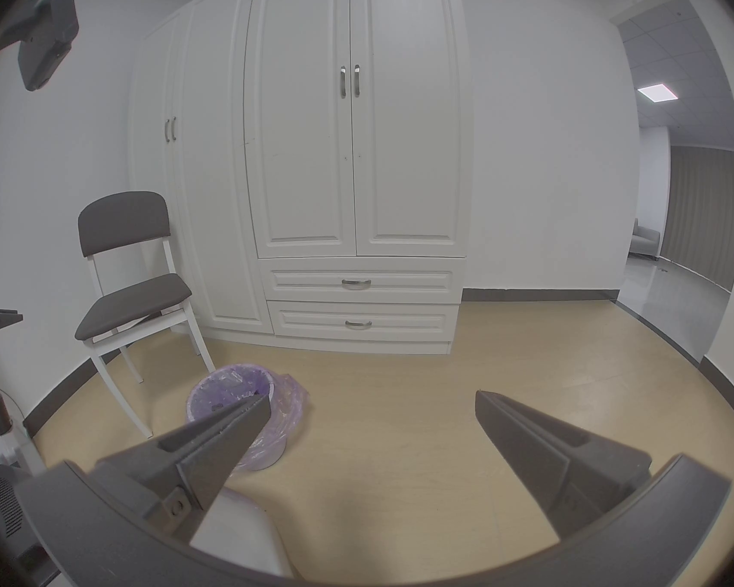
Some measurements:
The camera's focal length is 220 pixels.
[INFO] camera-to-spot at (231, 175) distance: 70.4 cm.
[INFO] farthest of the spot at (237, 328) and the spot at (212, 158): The spot at (237, 328).
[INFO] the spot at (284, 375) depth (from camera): 61.3 cm.
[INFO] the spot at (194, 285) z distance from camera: 92.9 cm.
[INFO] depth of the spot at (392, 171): 66.5 cm.
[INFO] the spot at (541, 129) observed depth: 92.5 cm.
